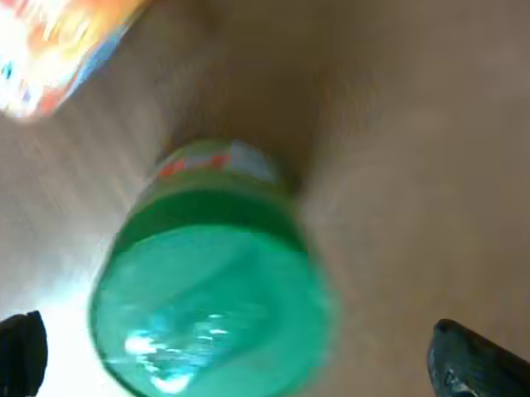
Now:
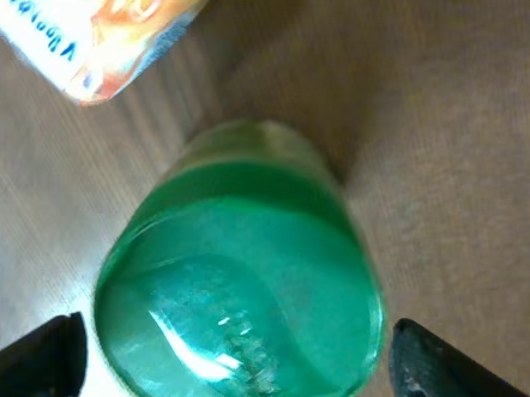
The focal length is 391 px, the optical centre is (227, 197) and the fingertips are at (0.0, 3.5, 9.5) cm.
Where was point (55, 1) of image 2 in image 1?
out of view
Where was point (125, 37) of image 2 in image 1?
[60, 54]
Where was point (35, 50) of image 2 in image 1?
out of view
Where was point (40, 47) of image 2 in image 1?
out of view
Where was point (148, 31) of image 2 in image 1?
[82, 47]
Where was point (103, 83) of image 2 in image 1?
[43, 96]
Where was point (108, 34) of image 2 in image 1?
[43, 51]
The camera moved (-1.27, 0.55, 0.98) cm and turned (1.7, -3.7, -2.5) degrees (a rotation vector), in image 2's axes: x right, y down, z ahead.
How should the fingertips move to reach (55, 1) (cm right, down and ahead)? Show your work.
Same point in image 1: out of view, so can't triangulate
Estimated depth ≈ 12.1 cm
Right of the camera = (x - centre x) · depth / focal length = (55 - 227) · 12.1 / 391 = -5.3 cm
Down from the camera = (y - centre y) · depth / focal length = (1 - 197) · 12.1 / 391 = -6.1 cm
Offset = (right, down, depth) - fingertips = (-5.3, -6.1, 12.1) - (0.0, 3.5, 9.5) = (-5.3, -9.6, 2.6) cm
Between the fingers? no
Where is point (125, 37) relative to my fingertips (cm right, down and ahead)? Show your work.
Same point in image 1: (60, 54)
Lens distortion: small
Corrected for the turn = (60, 54) rotated by (-1.7, 3.7, 2.5) degrees = (96, 64)
Parallax in x = 96 - 125 = -29 px
Pixels from centre = 96 - 227 = -131 px
Depth = (focal length · move right - pixels from centre · move ahead) / parallax = (391 · (-1.27) - (-131) · 0.98) / (-29) = (-496.57 - (-128.38)) / (-29) = -368.19 / (-29) = 12.7 cm
Right of the camera = (x - centre x) · depth / focal length = (125 - 227) · 12.7 / 391 = -3.3 cm
Down from the camera = (y - centre y) · depth / focal length = (37 - 197) · 12.7 / 391 = -5.2 cm
Offset = (right, down, depth) - fingertips = (-3.3, -5.2, 12.7) - (0.0, 3.5, 9.5) = (-3.3, -8.7, 3.2) cm
Between the fingers? no
